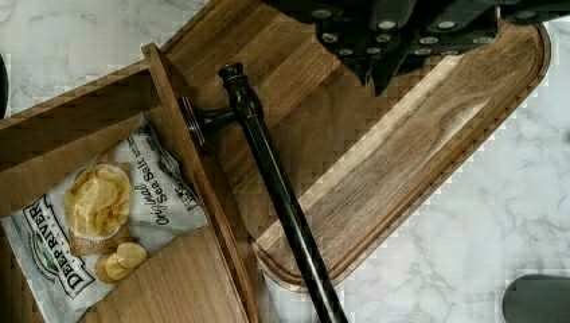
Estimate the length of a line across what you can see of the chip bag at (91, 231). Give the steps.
Real size ≈ 17.8 cm
Opposite edges: (28, 279), (178, 167)
Size in the image = sqrt((178 - 28)^2 + (279 - 167)^2) = 187 px
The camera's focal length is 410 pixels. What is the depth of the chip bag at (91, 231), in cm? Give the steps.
Depth = focal length * real size / size in the image = 410 * 17.8 / 187 = 39.0 cm
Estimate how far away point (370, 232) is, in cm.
42.3
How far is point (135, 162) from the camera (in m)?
0.38
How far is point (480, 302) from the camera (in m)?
0.42
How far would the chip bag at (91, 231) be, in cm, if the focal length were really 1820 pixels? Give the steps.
Depth = focal length * real size / size in the image = 1820 * 17.8 / 187 = 173.2 cm
